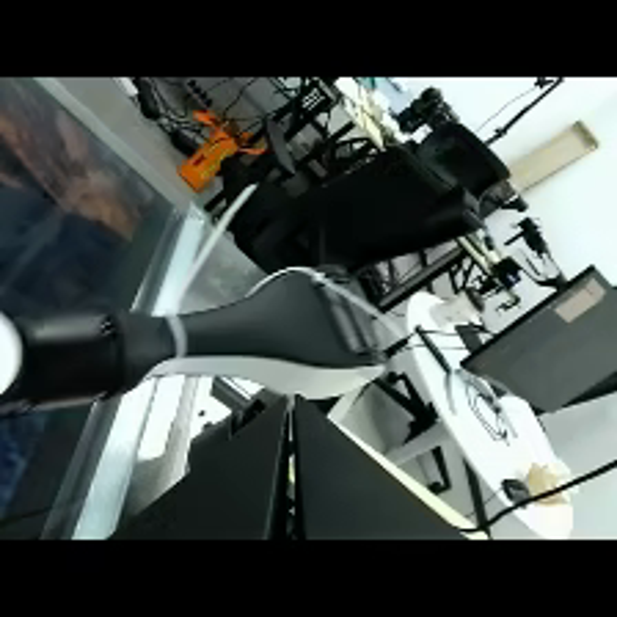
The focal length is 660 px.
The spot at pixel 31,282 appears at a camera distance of 77.9 cm.
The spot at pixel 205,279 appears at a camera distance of 108.7 cm.
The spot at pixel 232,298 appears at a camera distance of 112.2 cm.
